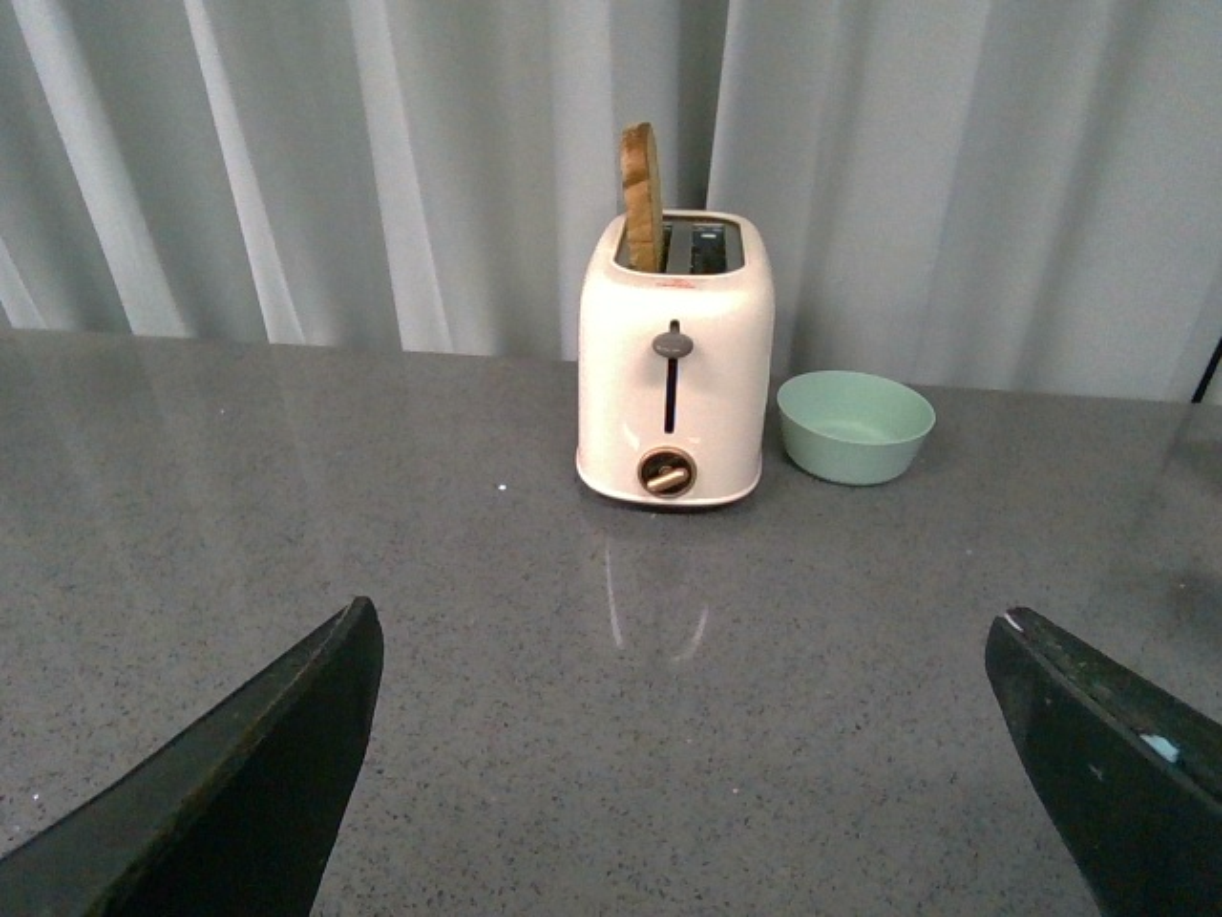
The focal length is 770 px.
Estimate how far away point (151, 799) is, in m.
0.065
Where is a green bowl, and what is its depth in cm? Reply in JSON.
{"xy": [854, 411], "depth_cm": 64.7}
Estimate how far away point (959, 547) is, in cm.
51.4
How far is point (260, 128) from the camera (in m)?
0.674
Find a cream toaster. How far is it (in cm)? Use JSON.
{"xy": [673, 342], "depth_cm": 44.9}
